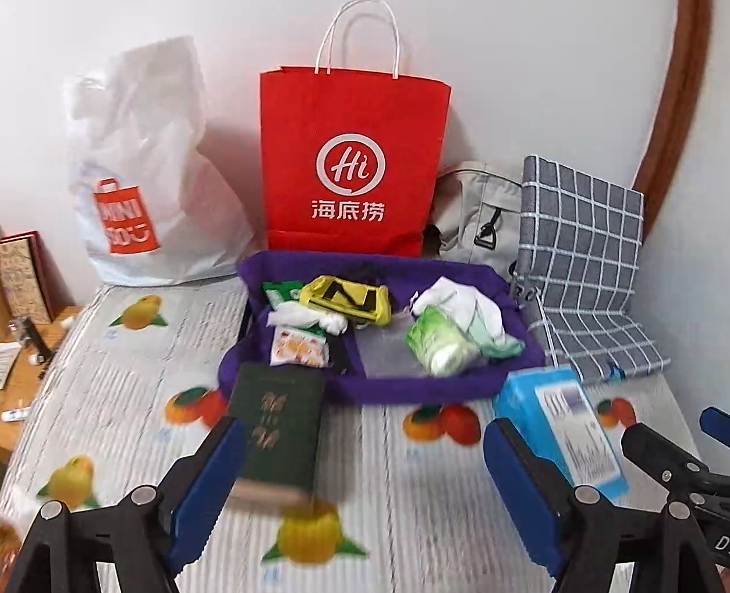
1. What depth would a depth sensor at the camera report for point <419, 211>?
The depth is 47.5 cm.
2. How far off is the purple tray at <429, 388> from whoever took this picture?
It's roughly 33.7 cm from the lens.
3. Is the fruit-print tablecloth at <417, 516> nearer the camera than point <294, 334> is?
Yes
